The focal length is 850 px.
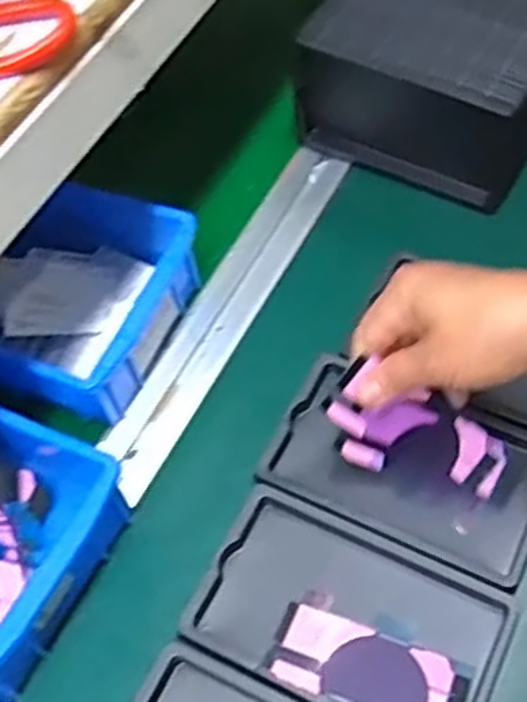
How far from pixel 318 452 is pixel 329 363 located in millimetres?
61

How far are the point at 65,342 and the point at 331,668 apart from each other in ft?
0.846

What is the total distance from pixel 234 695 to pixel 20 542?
142mm

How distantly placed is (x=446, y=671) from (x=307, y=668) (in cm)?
7.1

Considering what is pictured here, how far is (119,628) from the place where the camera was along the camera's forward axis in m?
0.476

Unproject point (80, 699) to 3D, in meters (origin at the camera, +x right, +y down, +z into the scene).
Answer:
(-0.093, 0.181, 0.456)

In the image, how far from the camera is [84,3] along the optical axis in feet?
1.276

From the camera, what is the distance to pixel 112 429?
53.7 centimetres

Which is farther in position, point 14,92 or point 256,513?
point 256,513

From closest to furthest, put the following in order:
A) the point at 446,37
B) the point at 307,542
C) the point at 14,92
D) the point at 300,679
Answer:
the point at 14,92 < the point at 300,679 < the point at 307,542 < the point at 446,37

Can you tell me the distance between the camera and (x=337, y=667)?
0.433 m

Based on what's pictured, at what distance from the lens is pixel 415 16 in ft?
1.861

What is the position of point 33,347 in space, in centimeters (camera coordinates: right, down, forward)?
(-14.0, -0.2, 54.5)

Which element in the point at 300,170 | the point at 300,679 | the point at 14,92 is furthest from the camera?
the point at 300,170

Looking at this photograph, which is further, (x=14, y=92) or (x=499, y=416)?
(x=499, y=416)

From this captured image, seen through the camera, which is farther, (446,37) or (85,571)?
(446,37)

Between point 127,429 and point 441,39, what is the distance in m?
0.323

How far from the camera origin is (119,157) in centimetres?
73.7

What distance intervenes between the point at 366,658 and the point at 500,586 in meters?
0.080

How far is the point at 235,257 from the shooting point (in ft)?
1.967

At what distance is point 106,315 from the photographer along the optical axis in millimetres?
552

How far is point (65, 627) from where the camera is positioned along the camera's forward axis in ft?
1.533

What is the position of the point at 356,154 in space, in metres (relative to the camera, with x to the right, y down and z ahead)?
(0.069, -0.143, 0.617)
